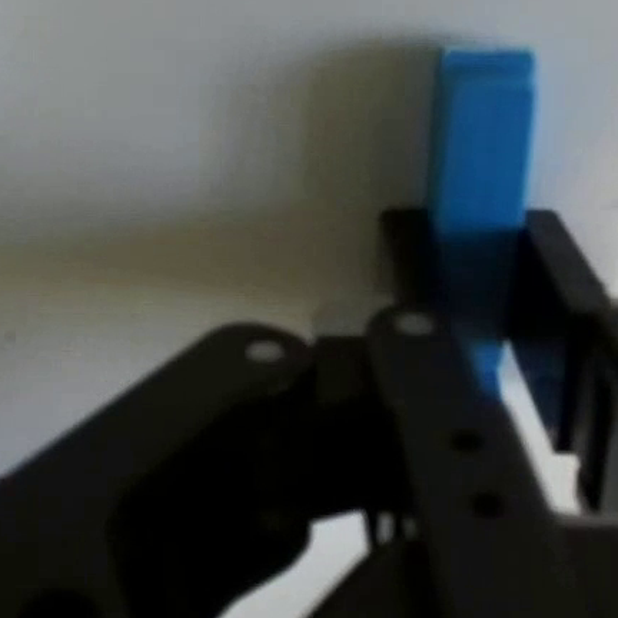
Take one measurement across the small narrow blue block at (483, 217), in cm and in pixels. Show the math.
Actual span ~ 1.4 cm
Edges: (429, 213), (523, 221)
Span in pixels = sqrt((523 - 429)**2 + (221 - 213)**2) = 94 px
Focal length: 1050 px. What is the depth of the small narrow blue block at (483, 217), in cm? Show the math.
Distance = focal length * actual span / span in pixels = 1050 * 1.4 / 94 = 15.6 cm
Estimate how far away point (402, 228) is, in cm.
15.9
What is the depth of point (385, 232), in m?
0.16
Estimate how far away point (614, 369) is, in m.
0.12
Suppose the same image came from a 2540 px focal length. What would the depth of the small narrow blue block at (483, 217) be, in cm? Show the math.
Distance = focal length * actual span / span in pixels = 2540 * 1.4 / 94 = 37.8 cm
